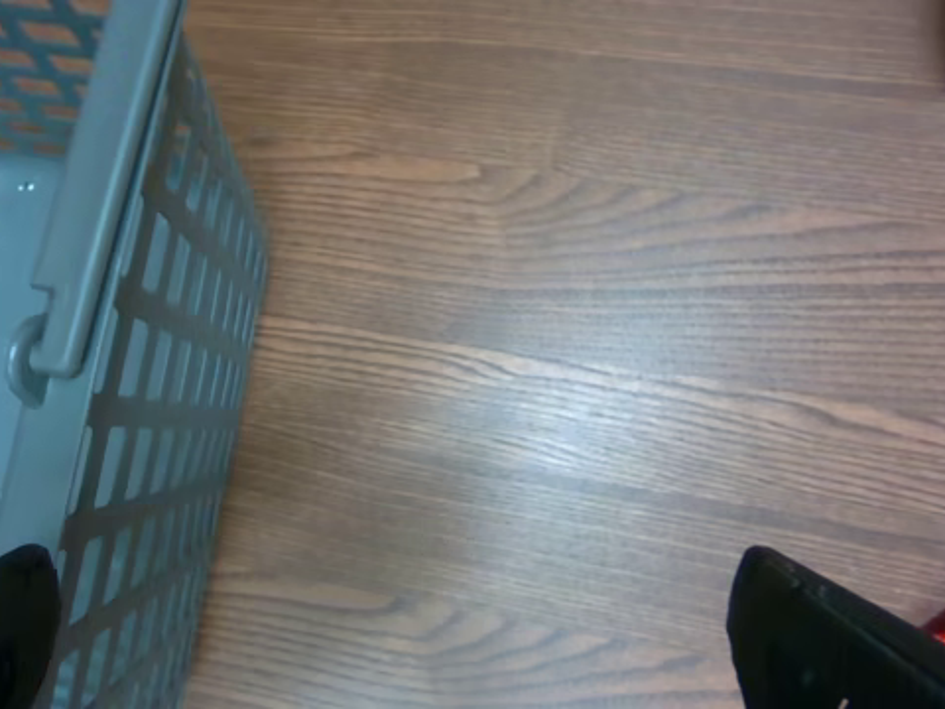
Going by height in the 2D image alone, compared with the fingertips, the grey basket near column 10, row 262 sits higher.
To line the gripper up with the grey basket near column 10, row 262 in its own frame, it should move 25.9 cm left and 6.4 cm down.
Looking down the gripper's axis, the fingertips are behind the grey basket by 35.4 cm.
